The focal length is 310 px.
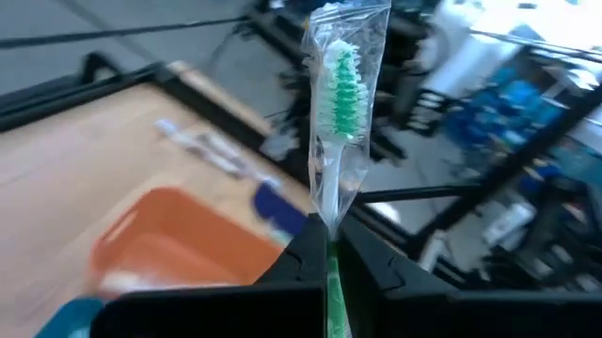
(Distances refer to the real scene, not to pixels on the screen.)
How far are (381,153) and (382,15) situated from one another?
0.969 meters

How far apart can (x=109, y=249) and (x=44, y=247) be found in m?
0.075

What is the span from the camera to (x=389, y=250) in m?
0.076

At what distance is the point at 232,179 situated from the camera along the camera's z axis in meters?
0.571

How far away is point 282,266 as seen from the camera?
0.227 feet

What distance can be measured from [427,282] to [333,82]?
0.076 metres

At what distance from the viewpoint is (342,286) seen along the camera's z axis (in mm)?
92

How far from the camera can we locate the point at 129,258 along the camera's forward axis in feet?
1.143

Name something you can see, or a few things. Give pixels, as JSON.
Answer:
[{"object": "clear wrapper", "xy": [343, 103]}]

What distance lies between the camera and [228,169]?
582 mm

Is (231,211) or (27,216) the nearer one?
(27,216)

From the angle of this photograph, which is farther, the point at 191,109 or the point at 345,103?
the point at 191,109

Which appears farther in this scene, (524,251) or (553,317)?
(524,251)

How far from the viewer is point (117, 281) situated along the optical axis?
285 millimetres

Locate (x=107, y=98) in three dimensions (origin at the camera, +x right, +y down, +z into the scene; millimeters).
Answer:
(-341, -130, 527)

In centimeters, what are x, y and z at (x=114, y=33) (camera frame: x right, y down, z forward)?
(-140.0, -103.2, 223.5)

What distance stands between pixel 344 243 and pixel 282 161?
2.011 feet

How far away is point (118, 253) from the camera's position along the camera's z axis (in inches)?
13.45
